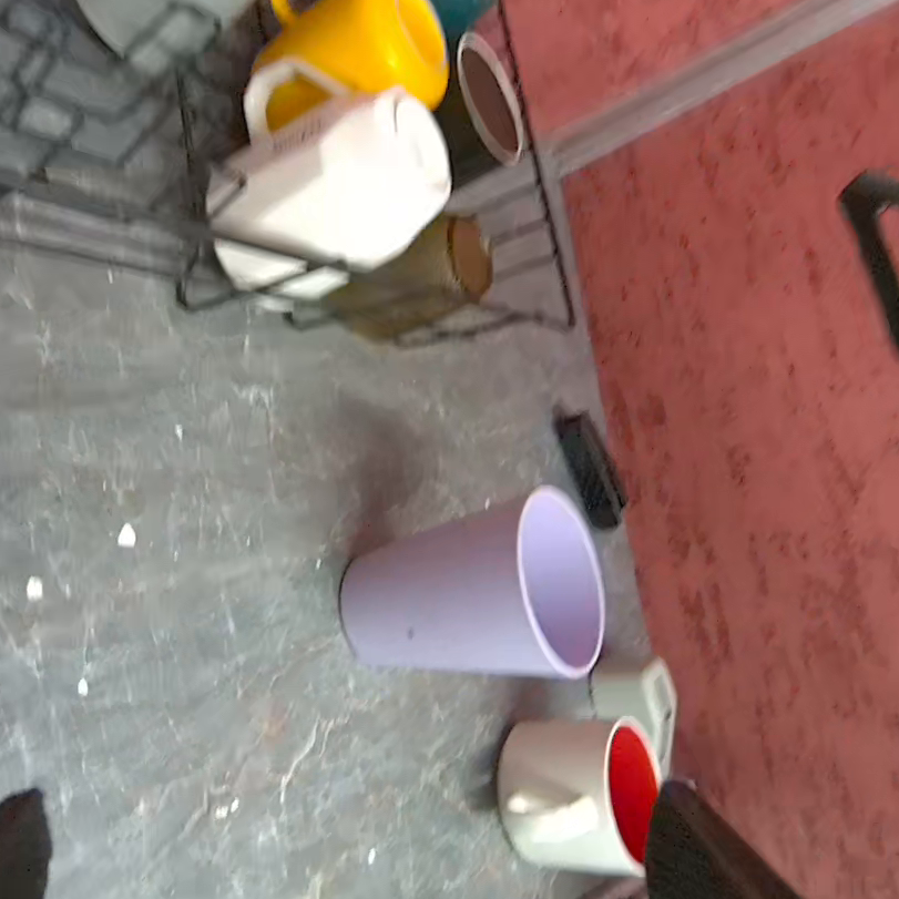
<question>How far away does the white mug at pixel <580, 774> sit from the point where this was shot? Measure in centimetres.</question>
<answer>46.6 cm</answer>
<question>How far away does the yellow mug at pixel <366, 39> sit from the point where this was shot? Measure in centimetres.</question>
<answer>40.3 cm</answer>
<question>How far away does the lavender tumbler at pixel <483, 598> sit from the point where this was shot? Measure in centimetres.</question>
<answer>36.2 cm</answer>
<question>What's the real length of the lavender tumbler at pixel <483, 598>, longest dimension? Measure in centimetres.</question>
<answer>14.4 cm</answer>
